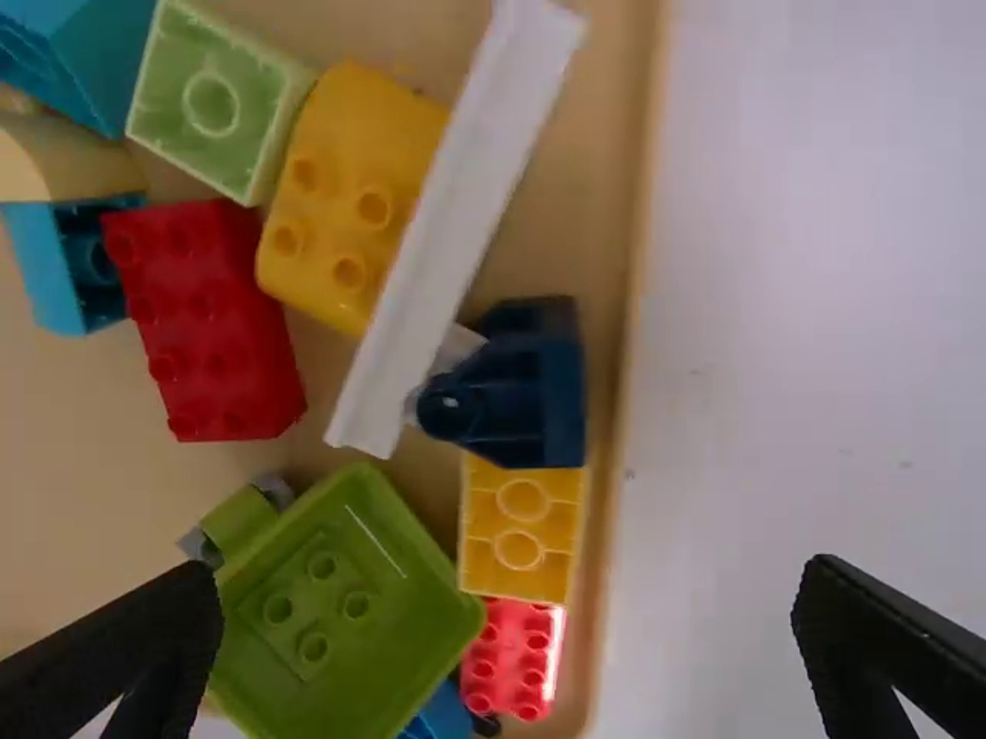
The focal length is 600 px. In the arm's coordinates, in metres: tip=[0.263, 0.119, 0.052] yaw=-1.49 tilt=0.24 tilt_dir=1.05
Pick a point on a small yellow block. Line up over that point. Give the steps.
Small yellow block: at (523, 531)
Where the gripper would land: (548, 461)
Gap right in the picture ≈ -0.008 m
Gap up in the picture ≈ -0.027 m
Picture right, in the arm's axes = (cos(yaw), sin(yaw)) = (cos(-1.49), sin(-1.49)) = (0.081, -0.997)
Picture up, in the arm's axes = (-sin(yaw), cos(yaw)) = (0.997, 0.081)
Move = gap right · picture right + gap up · picture up = -0.008 · (0.081, -0.997) + (-0.027) · (0.997, 0.081) = (-0.028, 0.006) m
Target = tip + move = (0.263, 0.119) + (-0.028, 0.006) = (0.235, 0.125) m
Distance to move = √((-0.028)² + 0.006²) = 0.029 m
Lined up already (within 0.02 m)? 0.029 ≥ 0.02, so no
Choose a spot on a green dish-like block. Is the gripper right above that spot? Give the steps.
Green dish-like block: at (339, 601)
Where the gripper would land: (548, 461)
Gap right in the picture ≈ -0.059 m
Gap up in the picture ≈ -0.050 m
Picture right, in the arm's axes = (cos(yaw), sin(yaw)) = (cos(-1.49), sin(-1.49)) = (0.081, -0.997)
Picture up, in the arm's axes = (-sin(yaw), cos(yaw)) = (0.997, 0.081)
Move = gap right · picture right + gap up · picture up = -0.059 · (0.081, -0.997) + (-0.050) · (0.997, 0.081) = (-0.055, 0.055) m
Target = tip + move = (0.263, 0.119) + (-0.055, 0.055) = (0.208, 0.174) m
Distance to move = √((-0.055)² + 0.055²) = 0.078 m
Lined up (within 0.02 m)? 0.078 ≥ 0.02, so no
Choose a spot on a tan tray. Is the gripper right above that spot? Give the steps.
Tan tray: at (77, 494)
Where the gripper would land: (548, 461)
Gap right in the picture ≈ -0.175 m
Gap up in the picture ≈ -0.045 m
Picture right, in the arm's axes = (cos(yaw), sin(yaw)) = (cos(-1.49), sin(-1.49)) = (0.081, -0.997)
Picture up, in the arm's axes = (-sin(yaw), cos(yaw)) = (0.997, 0.081)
Move = gap right · picture right + gap up · picture up = -0.175 · (0.081, -0.997) + (-0.045) · (0.997, 0.081) = (-0.059, 0.171) m
Target = tip + move = (0.263, 0.119) + (-0.059, 0.171) = (0.204, 0.290) m
Distance to move = √((-0.059)² + 0.171²) = 0.181 m
Lined up (within 0.02 m)? 0.181 ≥ 0.02, so no
